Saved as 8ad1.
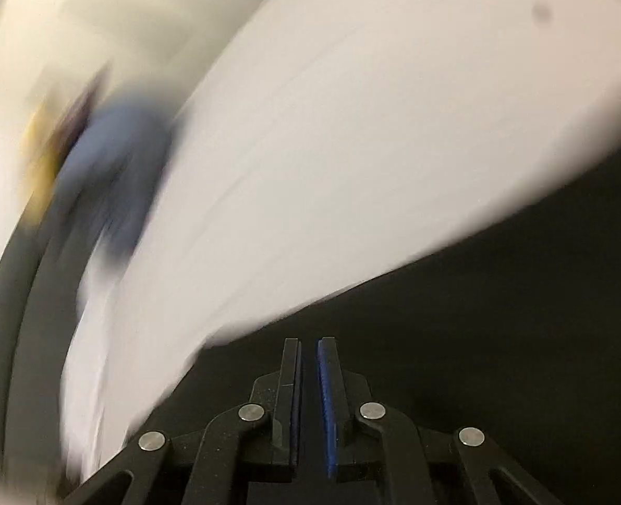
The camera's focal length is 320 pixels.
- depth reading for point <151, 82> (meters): 1.682
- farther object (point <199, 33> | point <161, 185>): point <199, 33>
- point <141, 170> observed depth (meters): 0.881
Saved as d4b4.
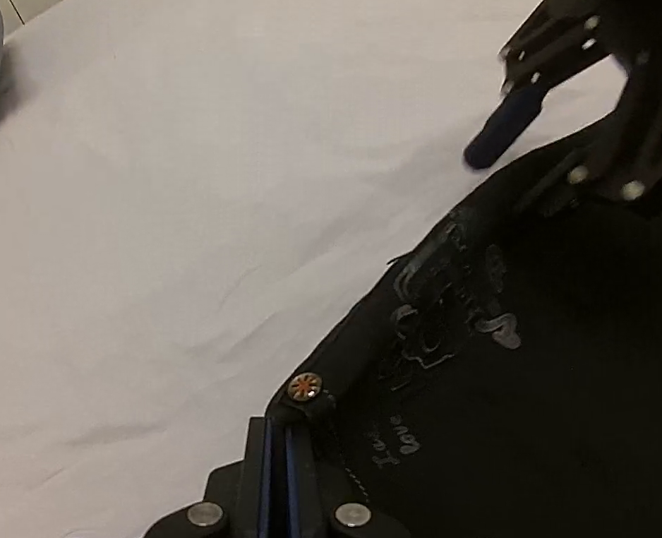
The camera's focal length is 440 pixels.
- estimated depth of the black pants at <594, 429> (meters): 0.148
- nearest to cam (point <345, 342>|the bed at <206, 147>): point <345, 342>
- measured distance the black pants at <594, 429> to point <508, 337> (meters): 0.057
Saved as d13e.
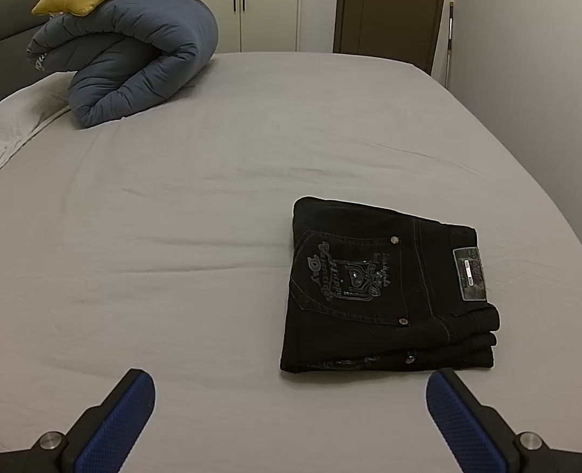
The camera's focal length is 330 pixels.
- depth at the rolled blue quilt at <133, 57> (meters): 0.727
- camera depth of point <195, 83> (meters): 0.935
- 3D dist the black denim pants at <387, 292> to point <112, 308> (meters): 0.332
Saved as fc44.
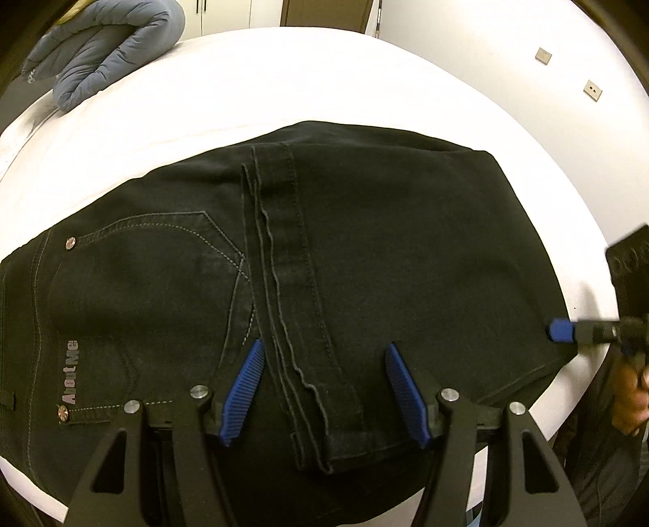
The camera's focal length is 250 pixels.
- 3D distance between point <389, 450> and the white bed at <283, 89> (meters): 0.360
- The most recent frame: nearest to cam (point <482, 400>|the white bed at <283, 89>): point <482, 400>
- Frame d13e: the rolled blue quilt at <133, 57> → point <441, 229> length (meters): 0.851
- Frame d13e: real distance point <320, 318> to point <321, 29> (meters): 2.293
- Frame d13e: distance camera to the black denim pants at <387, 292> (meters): 0.384
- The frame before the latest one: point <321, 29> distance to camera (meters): 2.006
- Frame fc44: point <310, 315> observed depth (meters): 0.117
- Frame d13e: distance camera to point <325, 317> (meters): 0.347
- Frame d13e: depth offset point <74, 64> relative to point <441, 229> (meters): 0.261
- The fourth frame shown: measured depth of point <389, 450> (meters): 0.093
